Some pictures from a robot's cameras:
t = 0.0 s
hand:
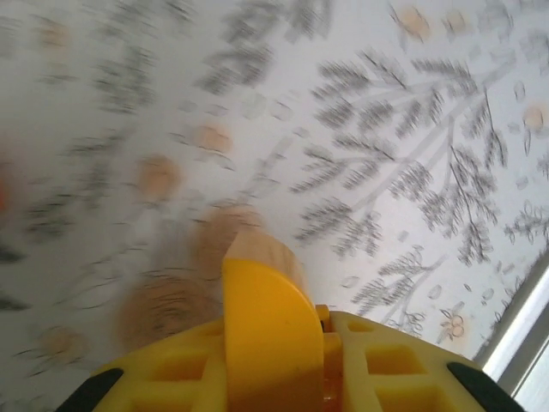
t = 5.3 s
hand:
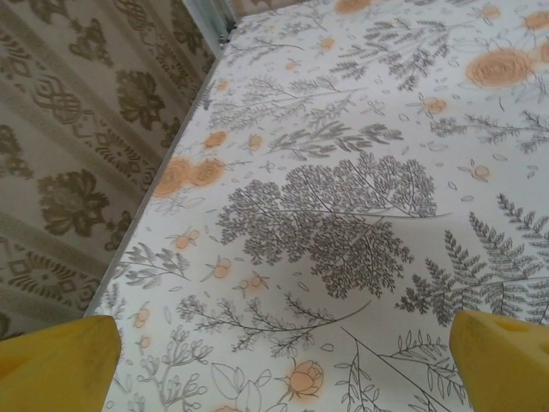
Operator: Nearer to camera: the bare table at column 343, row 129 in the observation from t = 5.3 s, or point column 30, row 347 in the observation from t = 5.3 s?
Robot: point column 30, row 347 in the observation from t = 5.3 s
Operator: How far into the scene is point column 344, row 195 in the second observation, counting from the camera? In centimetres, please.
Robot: 23.4 cm
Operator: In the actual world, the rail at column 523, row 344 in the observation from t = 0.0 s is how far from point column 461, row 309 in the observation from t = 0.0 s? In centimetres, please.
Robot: 3.1 cm
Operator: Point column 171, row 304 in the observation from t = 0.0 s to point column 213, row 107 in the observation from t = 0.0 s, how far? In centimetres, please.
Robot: 8.1 cm
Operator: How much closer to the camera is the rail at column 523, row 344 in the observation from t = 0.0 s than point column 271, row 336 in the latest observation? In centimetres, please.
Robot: 6.0 cm
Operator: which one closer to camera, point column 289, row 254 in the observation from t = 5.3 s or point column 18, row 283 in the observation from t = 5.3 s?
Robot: point column 289, row 254 in the observation from t = 5.3 s
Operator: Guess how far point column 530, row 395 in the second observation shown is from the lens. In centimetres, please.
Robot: 6.6 cm
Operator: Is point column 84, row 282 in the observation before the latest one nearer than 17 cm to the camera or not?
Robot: yes
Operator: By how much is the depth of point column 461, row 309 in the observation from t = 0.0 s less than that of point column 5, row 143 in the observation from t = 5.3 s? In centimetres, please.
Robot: 12.7 cm
